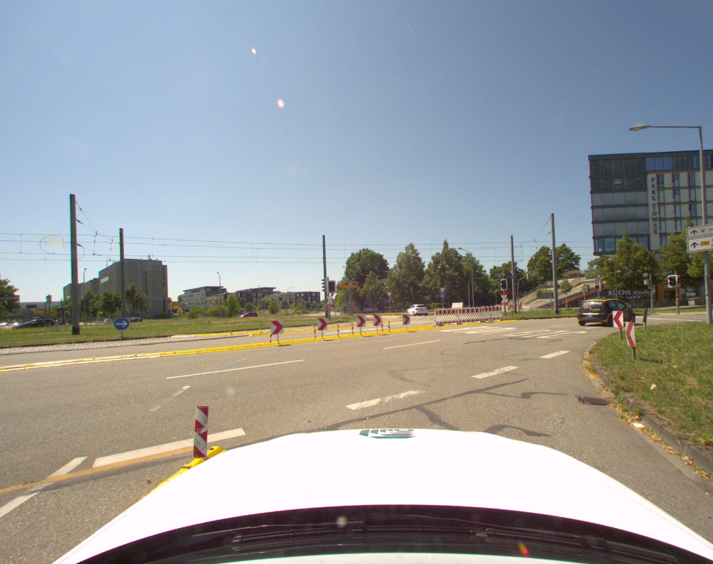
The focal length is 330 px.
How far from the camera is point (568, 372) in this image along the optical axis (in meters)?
6.40

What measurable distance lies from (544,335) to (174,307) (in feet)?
262

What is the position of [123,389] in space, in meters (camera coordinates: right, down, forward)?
(-4.32, 1.99, 6.51)

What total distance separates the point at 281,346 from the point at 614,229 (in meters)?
72.3

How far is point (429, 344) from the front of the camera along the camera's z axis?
11.4 metres

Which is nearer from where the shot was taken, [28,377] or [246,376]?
[246,376]

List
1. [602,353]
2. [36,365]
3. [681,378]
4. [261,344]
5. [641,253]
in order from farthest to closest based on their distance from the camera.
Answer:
[641,253] → [261,344] → [36,365] → [602,353] → [681,378]

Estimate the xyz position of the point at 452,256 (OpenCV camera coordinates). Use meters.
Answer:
(16.18, -4.09, 54.48)

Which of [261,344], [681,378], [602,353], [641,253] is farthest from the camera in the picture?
[641,253]

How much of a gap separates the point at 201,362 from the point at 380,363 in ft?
16.1

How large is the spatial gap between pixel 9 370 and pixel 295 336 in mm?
8802

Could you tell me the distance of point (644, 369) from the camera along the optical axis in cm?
481

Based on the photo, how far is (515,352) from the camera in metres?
8.99

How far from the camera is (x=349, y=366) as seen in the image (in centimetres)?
779

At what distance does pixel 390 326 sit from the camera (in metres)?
20.4

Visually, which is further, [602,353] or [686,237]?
[686,237]

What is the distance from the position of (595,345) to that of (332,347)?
8.02 metres

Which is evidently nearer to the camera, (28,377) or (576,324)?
(28,377)

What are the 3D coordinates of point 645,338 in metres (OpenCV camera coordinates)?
(8.92, 1.71, 9.51)

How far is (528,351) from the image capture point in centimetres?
901

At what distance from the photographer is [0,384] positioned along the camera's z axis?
293 inches

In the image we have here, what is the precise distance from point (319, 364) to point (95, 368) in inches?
229

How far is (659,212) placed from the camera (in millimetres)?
59863
